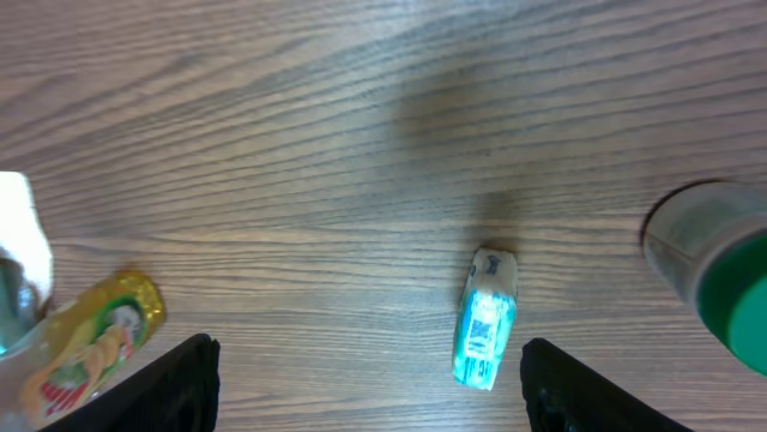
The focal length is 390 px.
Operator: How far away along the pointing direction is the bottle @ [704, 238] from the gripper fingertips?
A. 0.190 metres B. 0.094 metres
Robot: B
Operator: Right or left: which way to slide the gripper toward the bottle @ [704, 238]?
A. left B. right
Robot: B
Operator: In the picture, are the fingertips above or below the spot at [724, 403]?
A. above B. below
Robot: A
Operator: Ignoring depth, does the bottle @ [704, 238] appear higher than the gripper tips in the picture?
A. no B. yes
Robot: B
